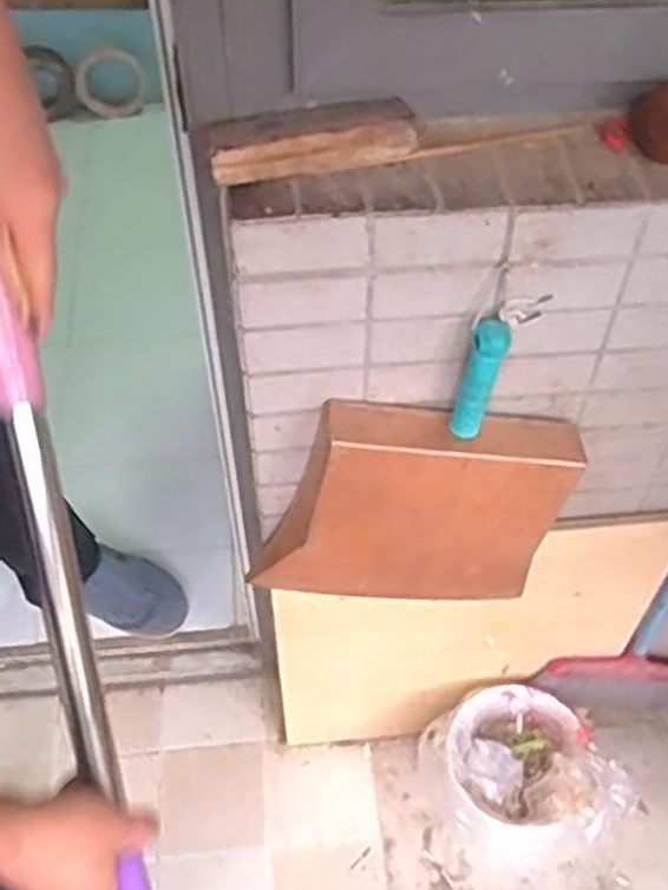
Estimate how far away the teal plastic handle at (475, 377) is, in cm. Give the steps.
Edge pixels: (498, 313), (463, 441)
Real size ≈ 10.7 cm
Size in pixels = √((498 − 463)² + (441 − 313)²) = 133 px
Focal length ≈ 900 px
Distance = focal length × real size / size in pixels = 900 × 10.7 / 133 = 72.4 cm
